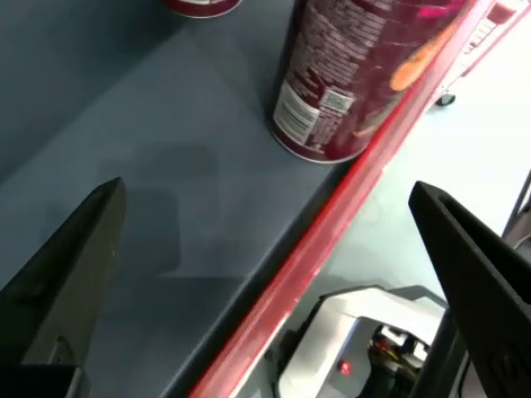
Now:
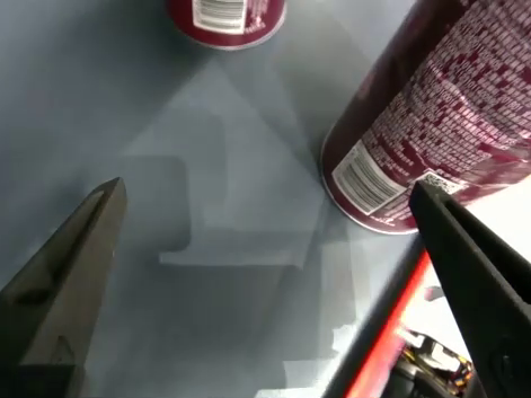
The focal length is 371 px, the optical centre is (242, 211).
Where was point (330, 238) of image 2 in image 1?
[272, 166]
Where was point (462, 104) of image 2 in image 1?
[331, 29]
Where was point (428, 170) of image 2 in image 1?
[327, 89]
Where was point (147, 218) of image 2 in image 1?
[125, 147]
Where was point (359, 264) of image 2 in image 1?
[293, 185]
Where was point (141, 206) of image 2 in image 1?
[121, 138]
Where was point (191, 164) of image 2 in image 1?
[162, 108]
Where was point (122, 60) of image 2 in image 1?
[111, 31]
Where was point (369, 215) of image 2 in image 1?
[304, 146]
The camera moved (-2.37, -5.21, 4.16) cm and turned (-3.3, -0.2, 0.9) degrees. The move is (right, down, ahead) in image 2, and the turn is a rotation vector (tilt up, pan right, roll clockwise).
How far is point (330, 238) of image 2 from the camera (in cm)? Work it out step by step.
Same point in image 1: (272, 166)
Lens distortion: small
Without the rotation = (272, 166) rotated by (3.3, 0.2, -0.9) degrees = (273, 144)
Parallax in y = 144 - 238 = -94 px
Pixels from centre = 144 - 211 = -67 px
Depth = (focal length × move down - pixels from centre × move ahead) / parallax = (371 × (-5.21) - (-67) × 4.16) / (-94) = (-1932.91 - (-278.72)) / (-94) = -1654.19 / (-94) = 17.6 cm
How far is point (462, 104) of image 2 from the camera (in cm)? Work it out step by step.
Same point in image 1: (331, 29)
Lens distortion: small
Without the rotation = (331, 29) rotated by (3.3, 0.2, -0.9) degrees = (332, 0)
Parallax in x = 332 - 462 = -130 px
Pixels from centre = 332 - 242 = 90 px
Depth = (focal length × move right - pixels from centre × move ahead) / parallax = (371 × (-2.37) - 90 × 4.16) / (-130) = (-879.27 - 374.4) / (-130) = -1253.67 / (-130) = 9.6 cm
